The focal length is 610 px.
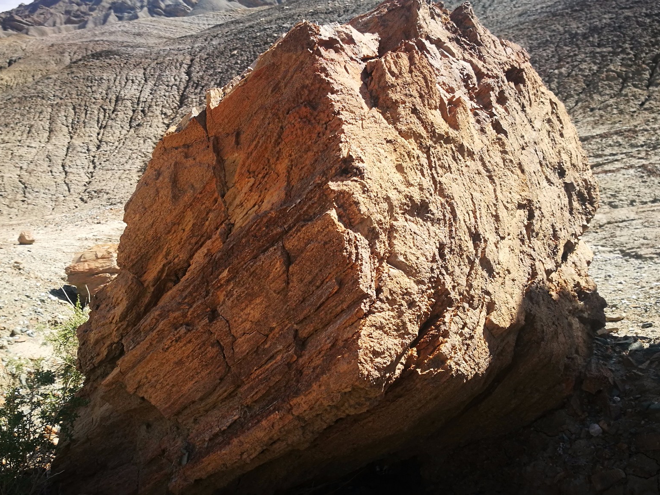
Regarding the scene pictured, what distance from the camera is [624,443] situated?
4.81 metres

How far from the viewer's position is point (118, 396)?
4856 millimetres

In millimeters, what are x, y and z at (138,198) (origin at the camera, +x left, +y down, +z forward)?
(1553, -402, 4856)

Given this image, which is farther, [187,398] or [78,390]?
[78,390]

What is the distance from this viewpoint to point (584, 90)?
18.8 m

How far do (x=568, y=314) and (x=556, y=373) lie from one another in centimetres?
93

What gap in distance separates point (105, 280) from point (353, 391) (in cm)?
684

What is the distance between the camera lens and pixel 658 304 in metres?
7.14

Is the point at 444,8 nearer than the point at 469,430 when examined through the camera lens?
No

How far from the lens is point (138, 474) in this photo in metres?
4.70

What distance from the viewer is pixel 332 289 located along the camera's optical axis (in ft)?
12.3

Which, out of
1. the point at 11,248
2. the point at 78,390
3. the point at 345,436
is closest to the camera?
the point at 345,436

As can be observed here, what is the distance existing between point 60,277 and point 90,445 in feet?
19.4

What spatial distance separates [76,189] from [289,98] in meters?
18.0

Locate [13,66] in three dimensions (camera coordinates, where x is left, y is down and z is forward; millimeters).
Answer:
(17518, -10041, 32775)

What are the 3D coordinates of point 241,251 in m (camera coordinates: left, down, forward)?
(0.60, 0.02, 4.10)

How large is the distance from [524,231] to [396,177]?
182cm

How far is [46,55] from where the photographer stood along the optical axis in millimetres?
34538

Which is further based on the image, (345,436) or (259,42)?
(259,42)

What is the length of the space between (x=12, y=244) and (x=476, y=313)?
11.5 meters

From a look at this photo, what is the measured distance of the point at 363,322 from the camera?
143 inches

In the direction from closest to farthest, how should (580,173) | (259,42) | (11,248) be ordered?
(580,173) < (11,248) < (259,42)

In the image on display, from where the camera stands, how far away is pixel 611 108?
17293 mm
